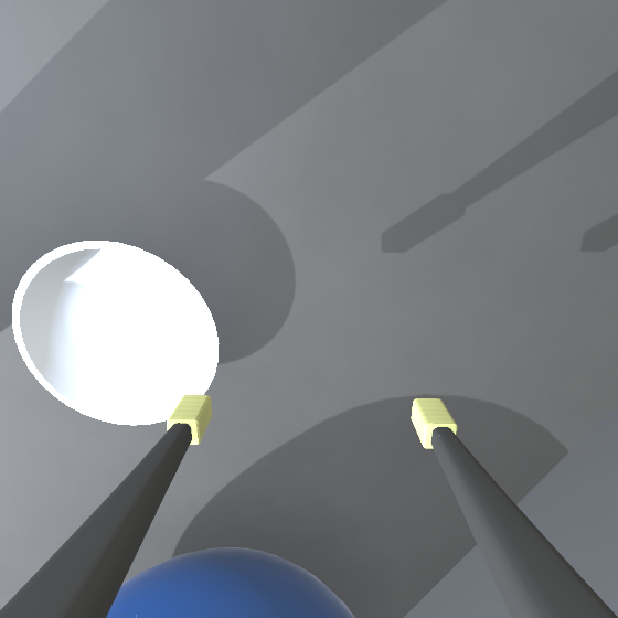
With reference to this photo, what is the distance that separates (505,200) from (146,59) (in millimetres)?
147

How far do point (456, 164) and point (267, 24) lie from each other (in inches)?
3.36

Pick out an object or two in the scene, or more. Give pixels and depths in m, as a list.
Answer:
- bowl (114, 331): 0.164 m

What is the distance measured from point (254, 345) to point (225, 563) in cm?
10.6

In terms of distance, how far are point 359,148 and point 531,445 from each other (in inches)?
6.82

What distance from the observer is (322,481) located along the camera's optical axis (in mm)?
201

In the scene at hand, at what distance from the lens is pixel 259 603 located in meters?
0.153

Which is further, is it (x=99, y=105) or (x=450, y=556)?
(x=450, y=556)

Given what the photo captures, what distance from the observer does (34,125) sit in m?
0.138

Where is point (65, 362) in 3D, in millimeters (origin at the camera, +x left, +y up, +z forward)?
(107, -23, 160)

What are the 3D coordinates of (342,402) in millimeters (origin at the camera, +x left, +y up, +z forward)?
(-17, -47, 182)

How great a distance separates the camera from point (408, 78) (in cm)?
13.3

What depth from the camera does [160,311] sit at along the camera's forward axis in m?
0.161

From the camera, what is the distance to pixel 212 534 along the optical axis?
21.5 cm

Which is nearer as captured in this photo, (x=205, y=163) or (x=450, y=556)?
(x=205, y=163)

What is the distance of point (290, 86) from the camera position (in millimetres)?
134

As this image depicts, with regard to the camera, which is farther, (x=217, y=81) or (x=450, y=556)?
(x=450, y=556)

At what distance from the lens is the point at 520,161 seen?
0.469 feet
